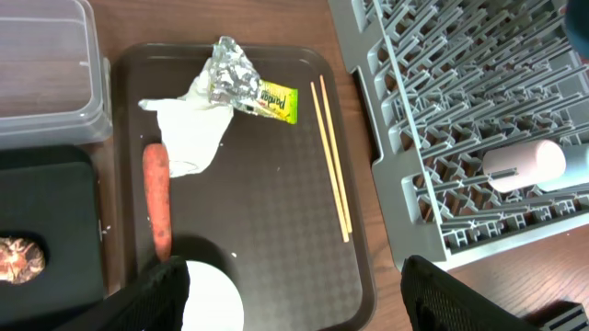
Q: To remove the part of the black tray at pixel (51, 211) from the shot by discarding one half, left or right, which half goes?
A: left
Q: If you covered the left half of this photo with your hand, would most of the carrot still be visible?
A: no
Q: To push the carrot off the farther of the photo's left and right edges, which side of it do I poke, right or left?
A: left
